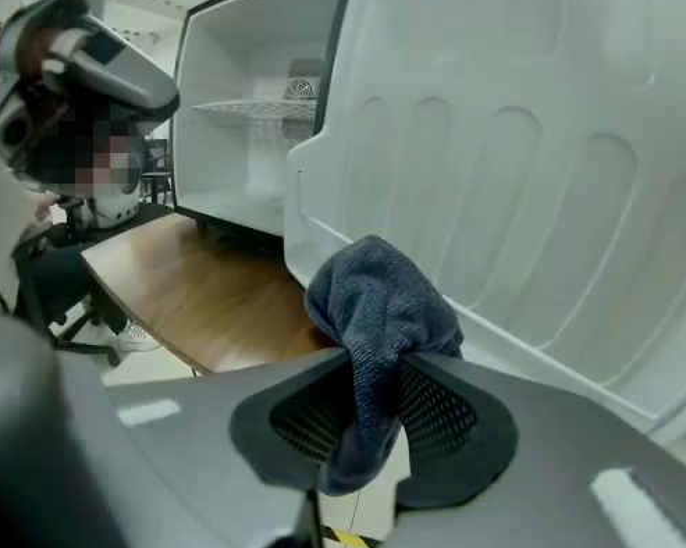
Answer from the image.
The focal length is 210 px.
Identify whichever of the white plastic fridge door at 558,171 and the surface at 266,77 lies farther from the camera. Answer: I think the surface at 266,77.
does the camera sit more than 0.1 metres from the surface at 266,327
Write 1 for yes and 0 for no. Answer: 1
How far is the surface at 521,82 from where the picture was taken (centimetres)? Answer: 6.2 centimetres, roughly.
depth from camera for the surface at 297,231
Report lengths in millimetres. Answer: The depth is 214 millimetres.
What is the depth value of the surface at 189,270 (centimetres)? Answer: About 32.3 centimetres.
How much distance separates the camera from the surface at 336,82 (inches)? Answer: About 6.1 inches.
